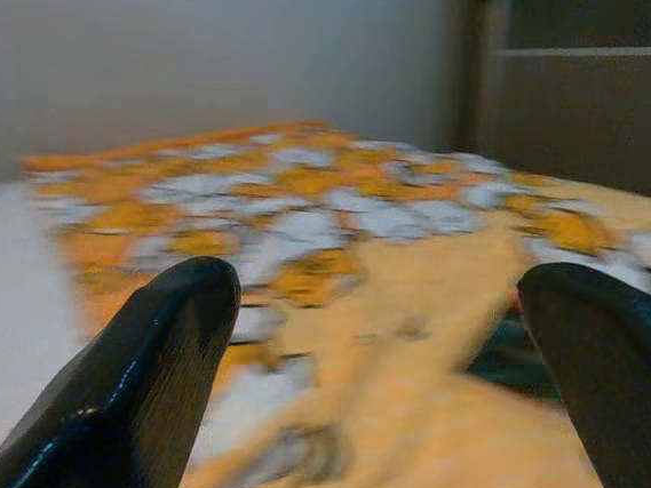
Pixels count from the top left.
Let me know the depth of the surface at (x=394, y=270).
Roughly 0.534 meters.

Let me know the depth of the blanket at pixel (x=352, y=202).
Roughly 0.764 meters.

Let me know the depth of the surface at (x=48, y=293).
Roughly 0.561 meters.

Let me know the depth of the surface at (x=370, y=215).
Roughly 0.707 meters.

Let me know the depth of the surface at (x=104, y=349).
Roughly 0.066 meters.

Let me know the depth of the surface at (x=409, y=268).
Roughly 0.537 meters.

